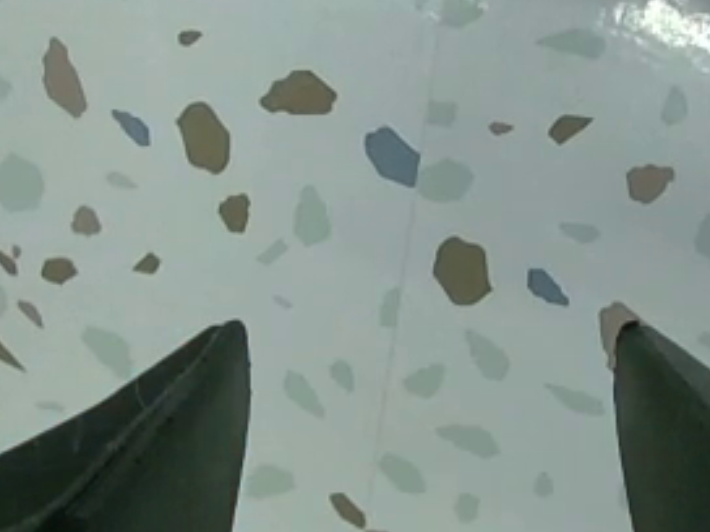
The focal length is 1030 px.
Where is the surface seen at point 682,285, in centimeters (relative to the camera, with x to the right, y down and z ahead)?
(7.3, 0.4, 22.3)

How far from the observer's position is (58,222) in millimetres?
291

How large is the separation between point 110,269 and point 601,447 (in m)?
0.142

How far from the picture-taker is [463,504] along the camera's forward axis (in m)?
0.288

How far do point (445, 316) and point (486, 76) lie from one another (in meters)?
0.066

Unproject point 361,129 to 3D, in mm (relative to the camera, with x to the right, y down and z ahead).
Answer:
(2, -31, 235)

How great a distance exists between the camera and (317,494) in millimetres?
309

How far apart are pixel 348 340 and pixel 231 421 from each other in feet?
0.447

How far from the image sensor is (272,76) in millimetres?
237

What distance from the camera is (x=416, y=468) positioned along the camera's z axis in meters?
0.287

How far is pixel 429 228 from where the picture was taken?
24.2cm

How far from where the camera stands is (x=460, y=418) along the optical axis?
27.0 cm

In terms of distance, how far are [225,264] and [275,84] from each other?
57 mm

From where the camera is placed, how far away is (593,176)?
0.714 feet

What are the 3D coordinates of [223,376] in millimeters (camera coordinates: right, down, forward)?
(-16, 14, 131)

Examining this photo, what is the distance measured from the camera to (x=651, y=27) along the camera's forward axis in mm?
196

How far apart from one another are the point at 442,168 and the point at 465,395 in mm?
65
